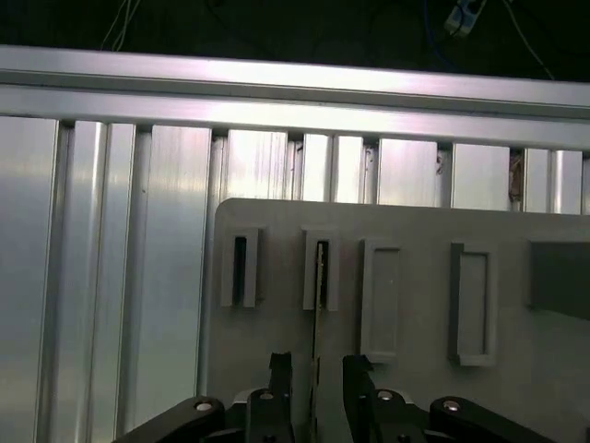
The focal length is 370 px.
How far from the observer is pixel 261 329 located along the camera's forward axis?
0.596 ft

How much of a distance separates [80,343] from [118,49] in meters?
1.095

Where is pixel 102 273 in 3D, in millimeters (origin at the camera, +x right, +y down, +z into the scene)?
(-99, 24, 188)

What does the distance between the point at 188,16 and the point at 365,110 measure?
1063 mm

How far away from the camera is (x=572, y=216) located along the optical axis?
0.189 metres

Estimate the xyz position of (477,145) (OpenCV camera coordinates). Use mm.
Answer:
(99, -44, 195)

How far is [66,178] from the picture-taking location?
0.623 feet

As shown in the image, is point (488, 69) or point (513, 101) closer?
point (513, 101)

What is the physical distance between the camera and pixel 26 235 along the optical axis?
0.186 meters

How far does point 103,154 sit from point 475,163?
7.77 inches

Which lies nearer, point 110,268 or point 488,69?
point 110,268

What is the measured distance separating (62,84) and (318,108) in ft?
0.447

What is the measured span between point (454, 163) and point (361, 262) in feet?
0.246

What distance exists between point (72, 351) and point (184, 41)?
1.058 m

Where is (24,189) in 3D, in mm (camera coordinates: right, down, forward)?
(-139, -19, 187)

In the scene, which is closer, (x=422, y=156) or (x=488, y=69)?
(x=422, y=156)

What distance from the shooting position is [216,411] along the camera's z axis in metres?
0.105

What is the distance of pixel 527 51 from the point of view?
1.058 m

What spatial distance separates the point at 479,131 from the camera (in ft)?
0.640

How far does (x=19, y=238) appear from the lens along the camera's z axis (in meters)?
0.186

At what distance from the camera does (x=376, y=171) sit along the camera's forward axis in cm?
19.4
